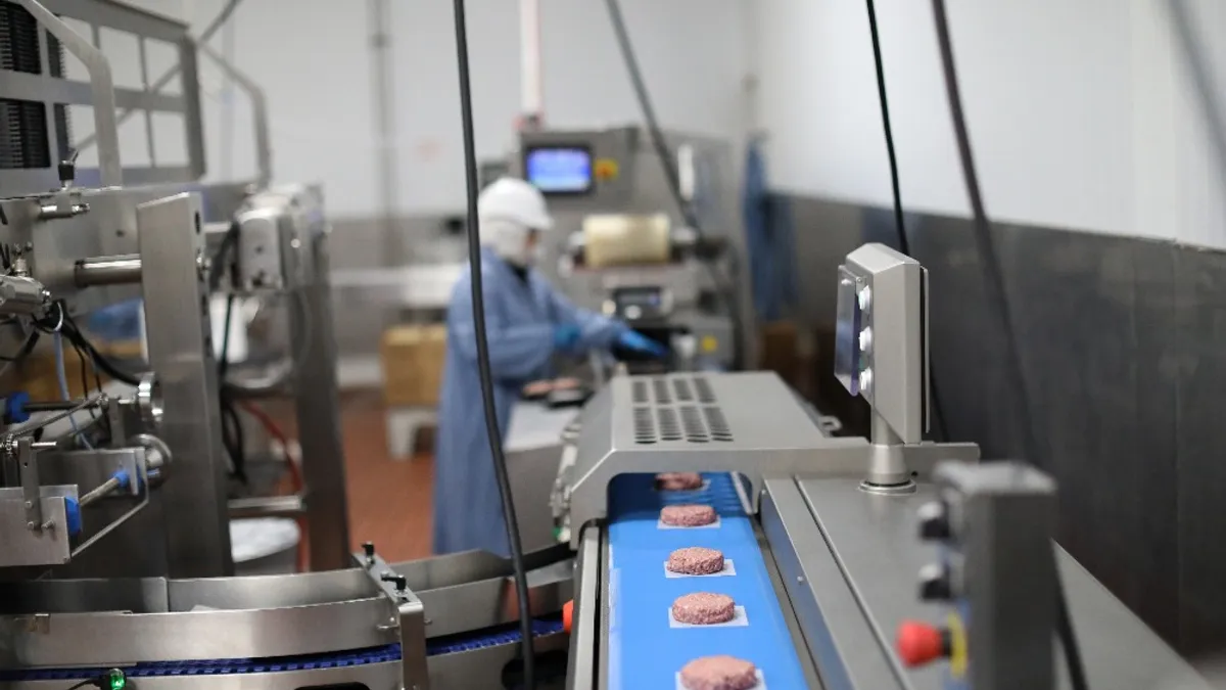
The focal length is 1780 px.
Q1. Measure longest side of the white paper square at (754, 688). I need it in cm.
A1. Estimated 12.8 centimetres.

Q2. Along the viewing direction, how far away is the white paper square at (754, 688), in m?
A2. That's 2.574 metres.

